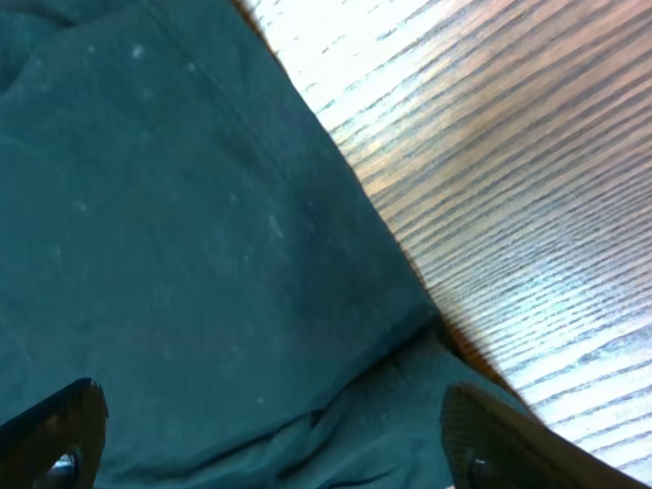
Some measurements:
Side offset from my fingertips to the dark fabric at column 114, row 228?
Left 7.7 centimeters
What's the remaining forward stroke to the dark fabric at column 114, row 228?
Approximately 12.4 centimeters
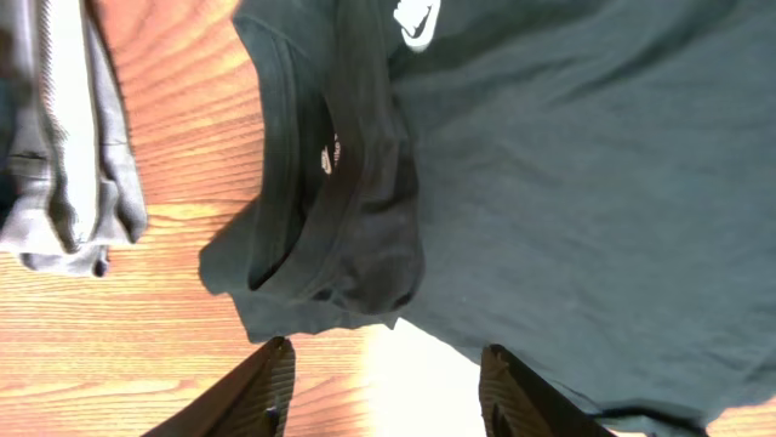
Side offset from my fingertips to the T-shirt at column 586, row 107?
Right 11.3 centimeters
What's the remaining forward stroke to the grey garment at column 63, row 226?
Approximately 13.4 centimeters
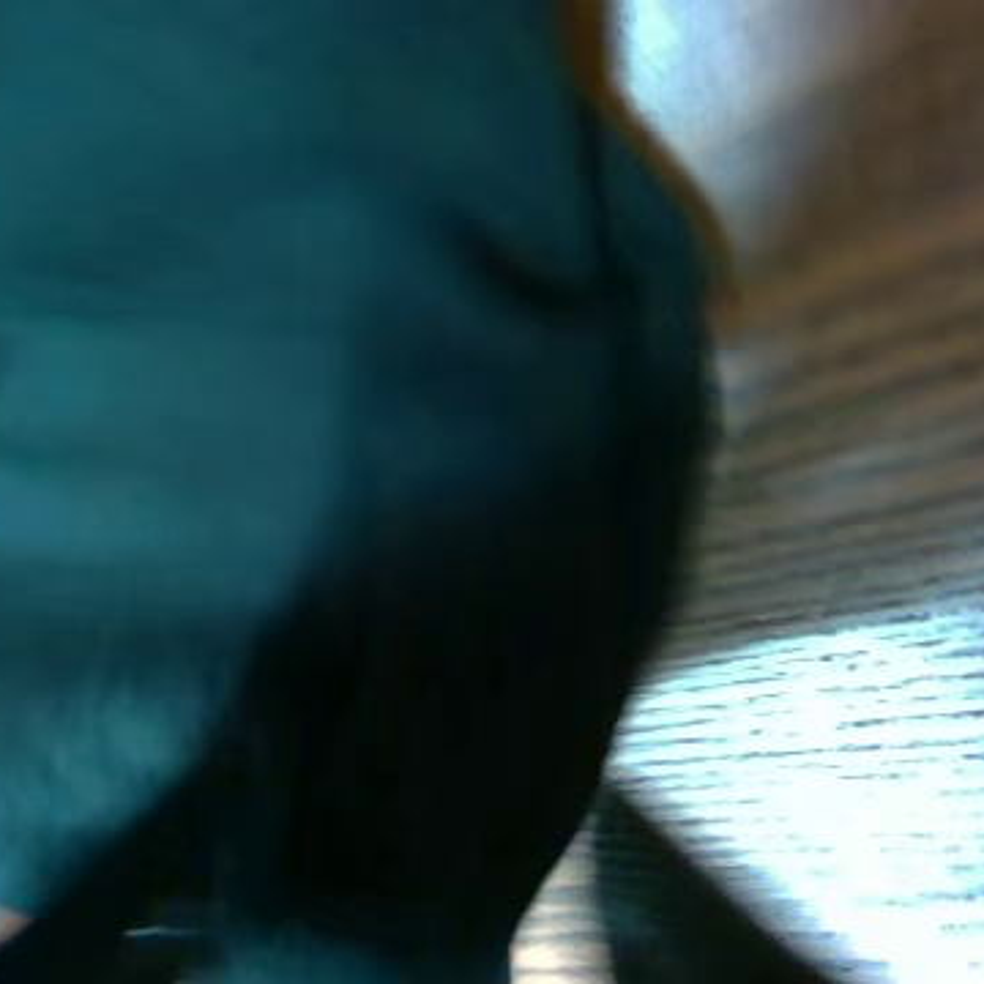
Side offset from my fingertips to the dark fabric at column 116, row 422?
Left 3.4 centimeters
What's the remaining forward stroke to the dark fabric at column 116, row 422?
Approximately 3.0 centimeters
